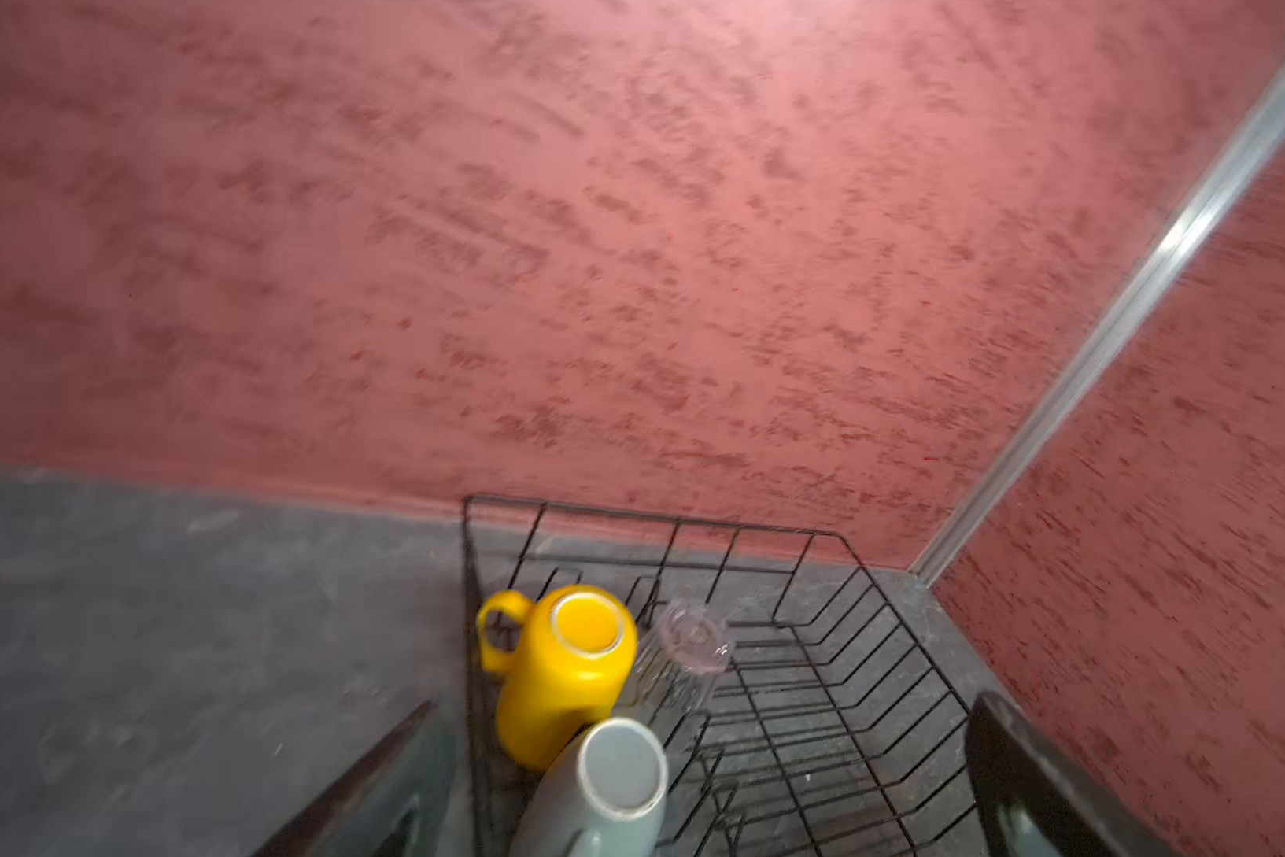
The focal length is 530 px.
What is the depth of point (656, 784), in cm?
29.6
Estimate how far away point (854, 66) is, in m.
0.47
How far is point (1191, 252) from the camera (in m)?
0.76
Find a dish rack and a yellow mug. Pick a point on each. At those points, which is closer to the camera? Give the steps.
Dish rack: at (818, 772), depth: about 51.8 cm
Yellow mug: at (566, 667), depth: about 34.1 cm
Comparison: 34.1 < 51.8
Closer to the camera: yellow mug
